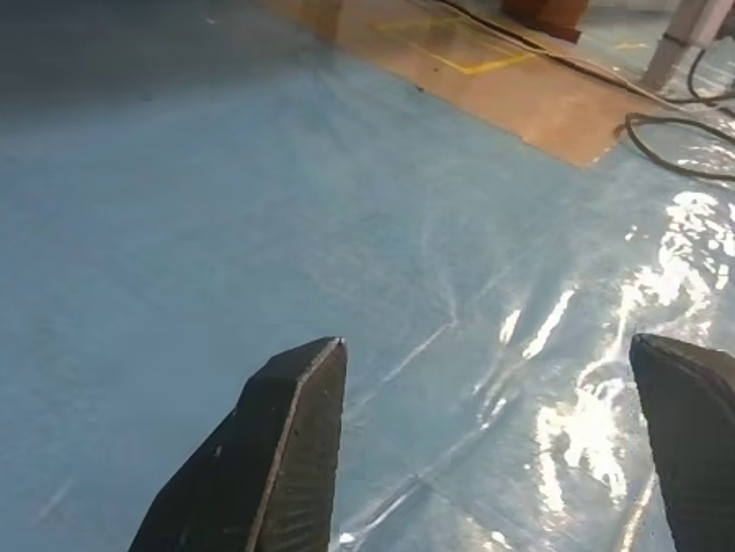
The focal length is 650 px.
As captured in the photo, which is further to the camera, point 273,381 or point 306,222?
point 306,222

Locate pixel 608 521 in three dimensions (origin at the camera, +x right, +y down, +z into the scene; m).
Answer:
(0.081, 0.083, 0.208)

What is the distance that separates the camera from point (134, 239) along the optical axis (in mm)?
269

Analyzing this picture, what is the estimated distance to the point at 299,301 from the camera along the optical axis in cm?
26.3

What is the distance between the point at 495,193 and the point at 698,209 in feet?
0.608

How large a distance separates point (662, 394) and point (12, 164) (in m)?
0.289

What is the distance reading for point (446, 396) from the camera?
237 millimetres

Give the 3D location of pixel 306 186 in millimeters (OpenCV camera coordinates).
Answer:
(-31, -47, 343)

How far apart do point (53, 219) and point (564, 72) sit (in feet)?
2.005

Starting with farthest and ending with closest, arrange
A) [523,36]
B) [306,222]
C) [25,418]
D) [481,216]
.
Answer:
[523,36]
[481,216]
[306,222]
[25,418]

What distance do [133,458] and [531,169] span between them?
0.348m

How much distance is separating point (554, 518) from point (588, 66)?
2.249 ft

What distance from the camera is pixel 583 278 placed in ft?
1.114

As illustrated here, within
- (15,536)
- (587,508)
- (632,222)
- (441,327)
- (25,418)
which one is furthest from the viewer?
(632,222)

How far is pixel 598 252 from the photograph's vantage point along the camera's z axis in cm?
37.0

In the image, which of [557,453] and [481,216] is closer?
[557,453]

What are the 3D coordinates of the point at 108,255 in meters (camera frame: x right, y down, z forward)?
(-0.099, -0.008, 0.256)

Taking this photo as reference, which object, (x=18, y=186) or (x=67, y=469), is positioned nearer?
(x=67, y=469)

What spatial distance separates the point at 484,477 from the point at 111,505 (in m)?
0.112

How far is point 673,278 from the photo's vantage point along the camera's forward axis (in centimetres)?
36.8

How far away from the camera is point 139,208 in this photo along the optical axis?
28.8 centimetres

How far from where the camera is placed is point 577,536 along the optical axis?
0.199 m

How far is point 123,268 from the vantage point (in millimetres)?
252
